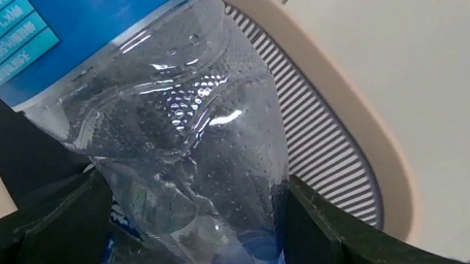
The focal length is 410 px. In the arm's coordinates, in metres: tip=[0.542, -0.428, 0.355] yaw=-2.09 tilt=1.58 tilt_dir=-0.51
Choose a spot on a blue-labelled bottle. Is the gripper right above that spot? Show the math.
Blue-labelled bottle: at (181, 122)
Where the gripper would land: (194, 181)
Error right in the image ~ -0.022 m
Error up in the image ~ -0.007 m (measured in the arm's xy plane; from this camera angle, the point appears above the landing spot)
Image right, in the arm's axes = (cos(yaw), sin(yaw)) = (cos(-2.09), sin(-2.09)) = (-0.496, -0.868)
Image up, in the arm's axes = (-sin(yaw), cos(yaw)) = (0.868, -0.496)
Move = error right * image right + error up * image up = -0.022 * (-0.496, -0.868) + (-0.007) * (0.868, -0.496) = (0.005, 0.023) m
Target = tip + move = (0.542, -0.428) + (0.005, 0.023) = (0.547, -0.405) m
Distance to move = sqrt(0.005**2 + 0.023**2) = 0.024 m
Lined up (within 0.02 m)? 0.024 >= 0.02, so no
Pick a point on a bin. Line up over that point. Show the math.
Bin: at (385, 184)
Where the gripper would land: (194, 181)
Error right in the image ~ 0.161 m
Error up in the image ~ 0.071 m
Image right, in the arm's axes = (cos(yaw), sin(yaw)) = (cos(-2.09), sin(-2.09)) = (-0.496, -0.868)
Image up, in the arm's axes = (-sin(yaw), cos(yaw)) = (0.868, -0.496)
Move = error right * image right + error up * image up = 0.161 * (-0.496, -0.868) + 0.071 * (0.868, -0.496) = (-0.018, -0.175) m
Target = tip + move = (0.542, -0.428) + (-0.018, -0.175) = (0.524, -0.603) m
Distance to move = sqrt((-0.018)**2 + (-0.175)**2) = 0.176 m
Lined up before the move (within 0.02 m)? 0.176 >= 0.02, so no
